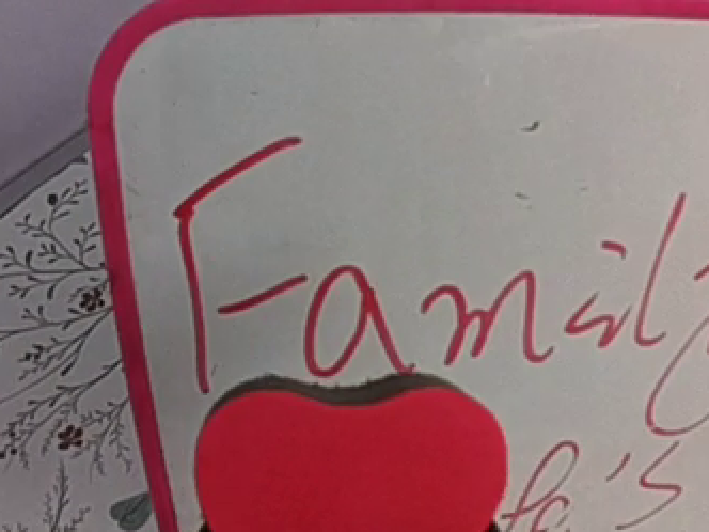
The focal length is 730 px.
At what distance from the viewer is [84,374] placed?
1.244 feet

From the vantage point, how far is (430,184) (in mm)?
154

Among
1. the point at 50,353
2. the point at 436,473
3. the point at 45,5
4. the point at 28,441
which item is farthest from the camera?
the point at 45,5

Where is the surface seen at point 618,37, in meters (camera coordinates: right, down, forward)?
(0.057, -0.048, 0.144)

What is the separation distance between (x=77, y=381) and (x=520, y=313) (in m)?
0.284

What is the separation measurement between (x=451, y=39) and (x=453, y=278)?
2.16 inches

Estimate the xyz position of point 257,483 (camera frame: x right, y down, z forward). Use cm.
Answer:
(-1.1, 2.6, 8.5)

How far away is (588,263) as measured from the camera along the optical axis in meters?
0.170

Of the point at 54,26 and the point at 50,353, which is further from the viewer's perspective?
the point at 54,26

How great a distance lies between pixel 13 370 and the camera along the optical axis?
37.6cm

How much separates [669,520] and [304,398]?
0.193 metres

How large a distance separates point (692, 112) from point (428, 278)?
73mm

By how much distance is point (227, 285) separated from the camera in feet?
0.506

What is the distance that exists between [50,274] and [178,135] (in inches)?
12.69

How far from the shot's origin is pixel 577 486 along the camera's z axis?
207mm

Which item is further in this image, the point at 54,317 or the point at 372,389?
the point at 54,317

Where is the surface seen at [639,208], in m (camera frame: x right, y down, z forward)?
(0.068, -0.013, 0.164)

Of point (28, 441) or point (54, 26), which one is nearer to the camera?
point (28, 441)

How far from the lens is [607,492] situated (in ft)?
0.692

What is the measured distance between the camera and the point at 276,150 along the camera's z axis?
14.4 cm

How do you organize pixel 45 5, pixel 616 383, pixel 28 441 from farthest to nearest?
pixel 45 5, pixel 28 441, pixel 616 383

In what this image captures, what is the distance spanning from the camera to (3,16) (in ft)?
1.334

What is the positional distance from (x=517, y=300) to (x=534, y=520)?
0.273 ft
